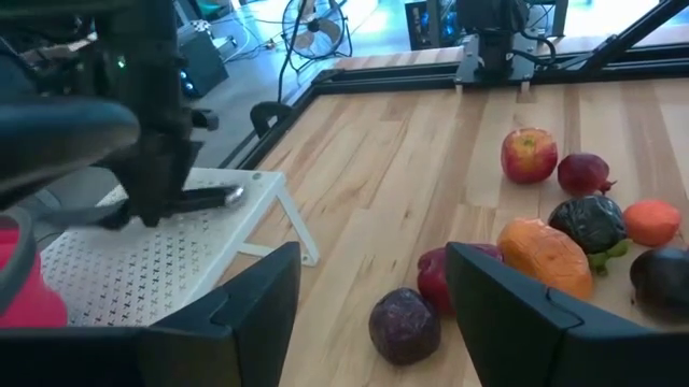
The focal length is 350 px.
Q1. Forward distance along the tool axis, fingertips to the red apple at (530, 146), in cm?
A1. 30.5 centimetres

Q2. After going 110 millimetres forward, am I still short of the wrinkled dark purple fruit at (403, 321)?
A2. yes

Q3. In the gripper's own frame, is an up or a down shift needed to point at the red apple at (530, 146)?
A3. down

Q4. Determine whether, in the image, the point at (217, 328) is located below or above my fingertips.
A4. below

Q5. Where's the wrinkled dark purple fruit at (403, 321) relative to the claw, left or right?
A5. right

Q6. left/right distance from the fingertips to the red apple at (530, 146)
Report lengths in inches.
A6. 8.0 inches to the right

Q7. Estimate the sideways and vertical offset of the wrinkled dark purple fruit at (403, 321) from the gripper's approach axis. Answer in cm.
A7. 3.6 centimetres to the right and 14.3 centimetres down

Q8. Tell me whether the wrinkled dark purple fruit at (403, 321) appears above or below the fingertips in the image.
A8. below

